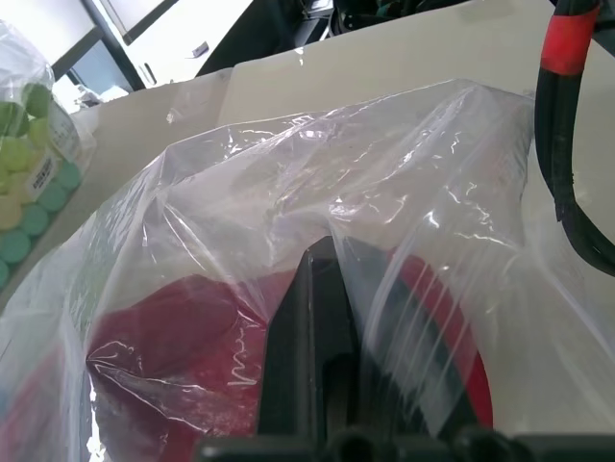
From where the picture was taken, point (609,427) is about 5.3 inches away.
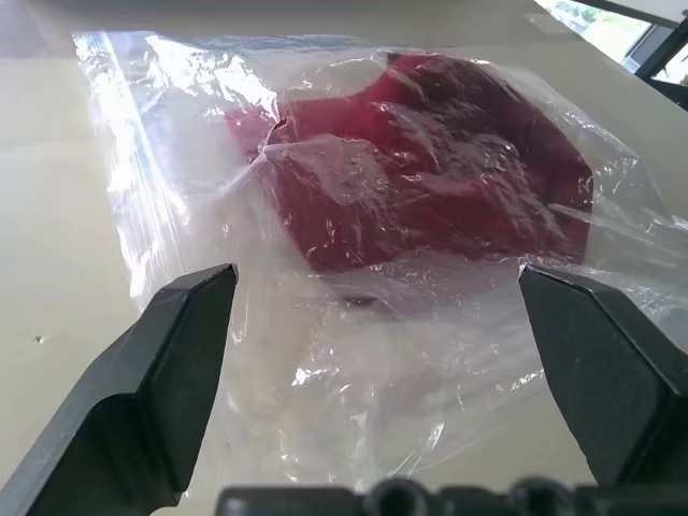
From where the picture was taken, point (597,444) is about 2.9 inches away.
